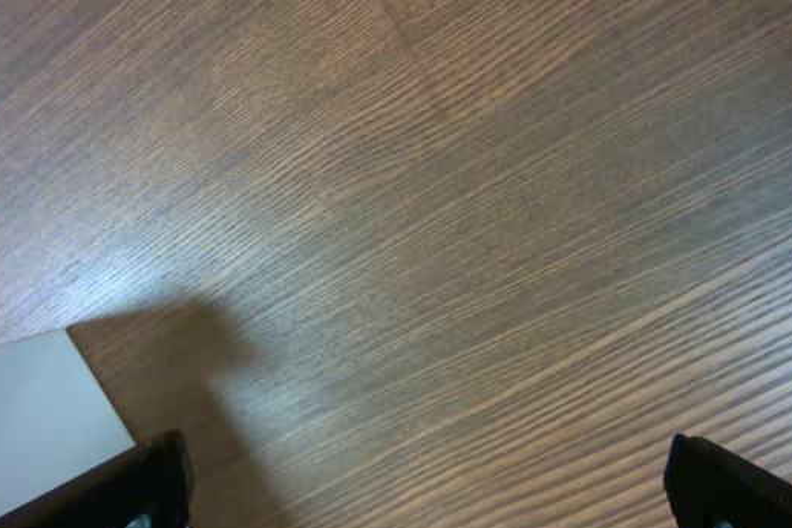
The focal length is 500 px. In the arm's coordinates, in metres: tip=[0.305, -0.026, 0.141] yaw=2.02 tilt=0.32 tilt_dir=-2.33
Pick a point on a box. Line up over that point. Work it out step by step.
Box: at (25, 421)
Going straight down, the gripper lands at: (479, 305)
Error right in the picture ≈ -0.215 m
Error up in the picture ≈ -0.055 m
Picture right, in the arm's axes = (cos(yaw), sin(yaw)) = (cos(2.02), sin(2.02)) = (-0.434, 0.901)
Picture up, in the arm's axes = (-sin(yaw), cos(yaw)) = (-0.901, -0.434)
Move = error right * picture right + error up * picture up = -0.215 * (-0.434, 0.901) + (-0.055) * (-0.901, -0.434) = (0.143, -0.170) m
Target = tip + move = (0.305, -0.026) + (0.143, -0.170) = (0.448, -0.196) m
Length of the move = sqrt(0.143^2 + (-0.170)^2) = 0.222 m
Lined up already (within 0.02 m)? 0.222 >= 0.02, so no
